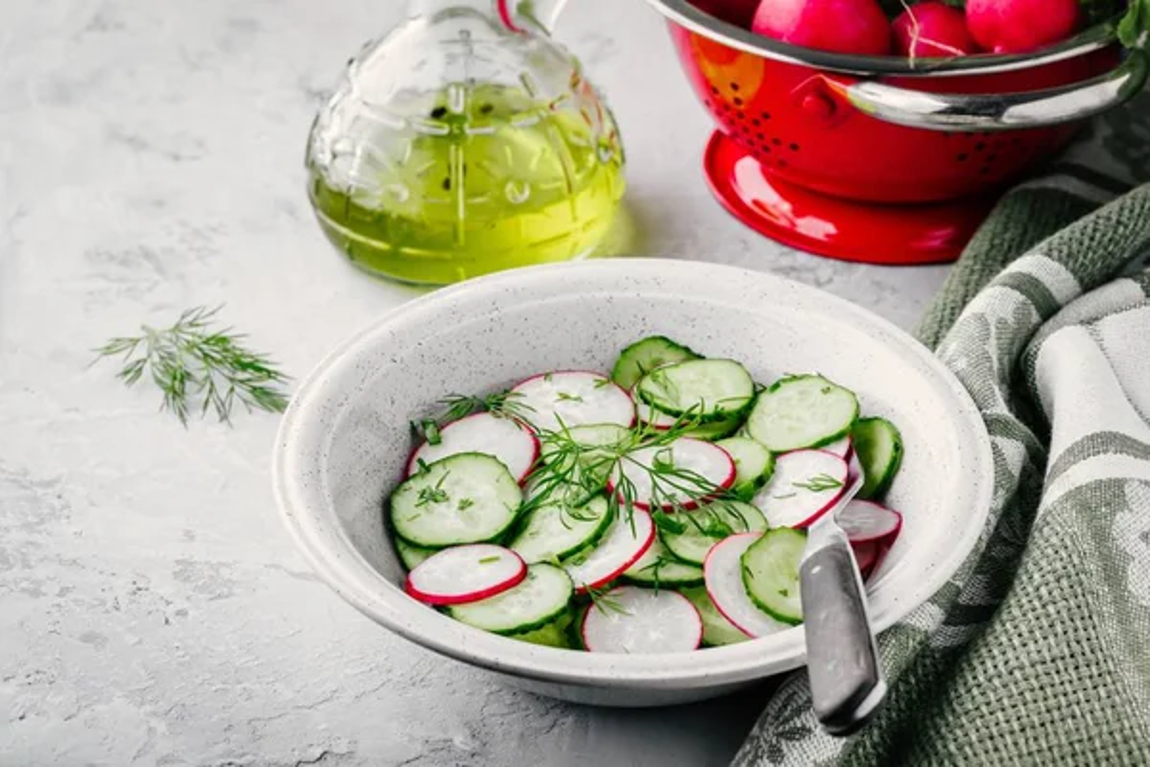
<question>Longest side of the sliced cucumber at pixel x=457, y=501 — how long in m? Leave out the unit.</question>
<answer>0.039</answer>
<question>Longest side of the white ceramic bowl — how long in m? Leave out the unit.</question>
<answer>0.218</answer>
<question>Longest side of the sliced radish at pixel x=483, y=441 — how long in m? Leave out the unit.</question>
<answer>0.037</answer>
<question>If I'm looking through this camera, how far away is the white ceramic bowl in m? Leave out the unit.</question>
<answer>0.799</answer>
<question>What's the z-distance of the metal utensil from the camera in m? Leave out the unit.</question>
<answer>0.635</answer>
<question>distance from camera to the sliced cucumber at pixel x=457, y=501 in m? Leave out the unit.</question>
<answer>0.728</answer>
